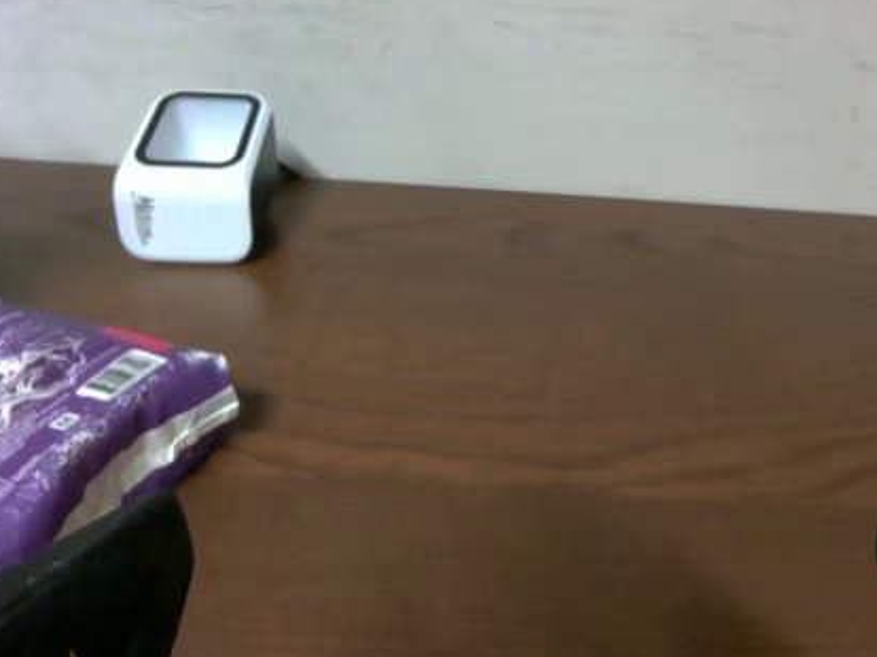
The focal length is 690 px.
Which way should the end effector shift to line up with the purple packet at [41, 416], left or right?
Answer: Left
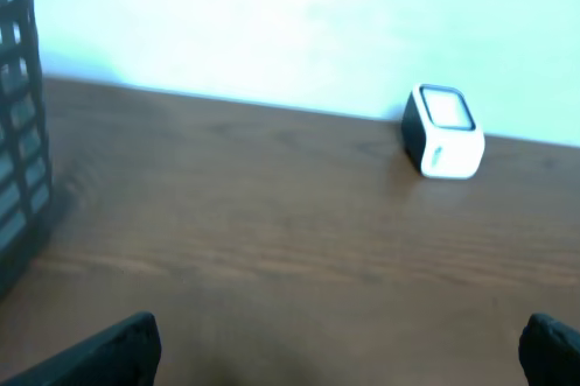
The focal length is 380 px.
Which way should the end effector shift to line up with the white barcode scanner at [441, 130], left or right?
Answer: Right
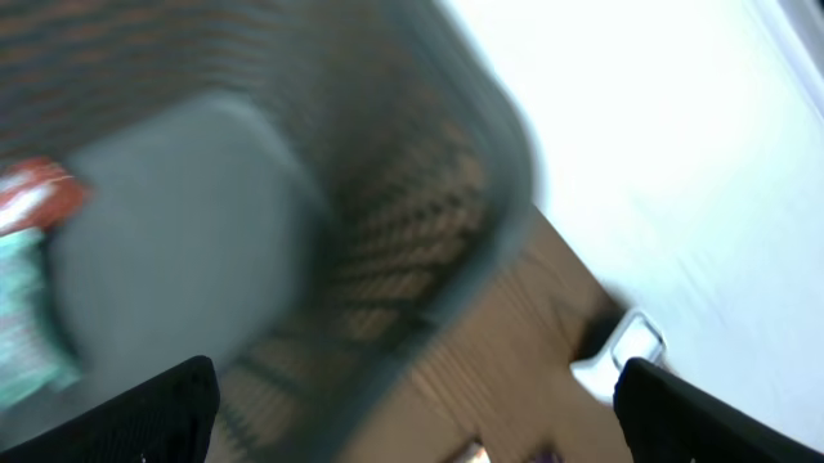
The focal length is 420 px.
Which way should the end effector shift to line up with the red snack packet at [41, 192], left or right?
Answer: Left
